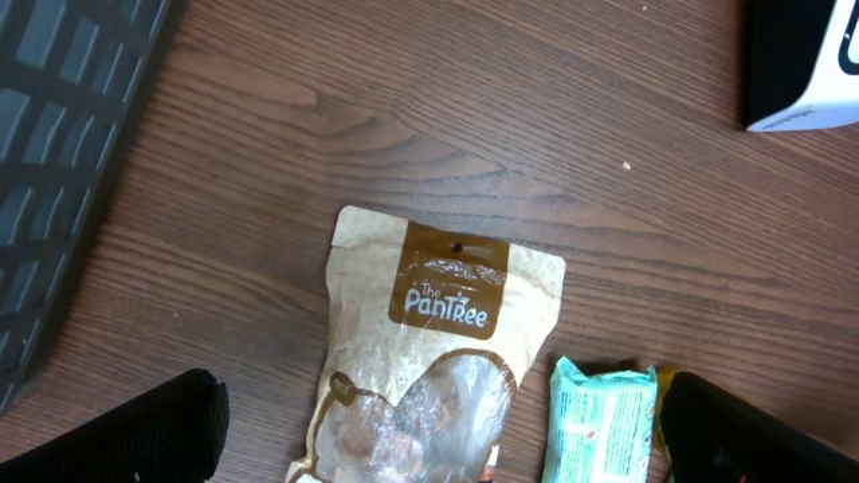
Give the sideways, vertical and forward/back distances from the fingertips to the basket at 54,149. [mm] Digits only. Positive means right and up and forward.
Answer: -163, +26, +115
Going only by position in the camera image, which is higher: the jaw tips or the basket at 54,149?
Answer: The basket at 54,149.
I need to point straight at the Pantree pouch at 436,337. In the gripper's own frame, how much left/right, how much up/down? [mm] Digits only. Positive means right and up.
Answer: +4, -98
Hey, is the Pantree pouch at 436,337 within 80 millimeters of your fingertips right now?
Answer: No.
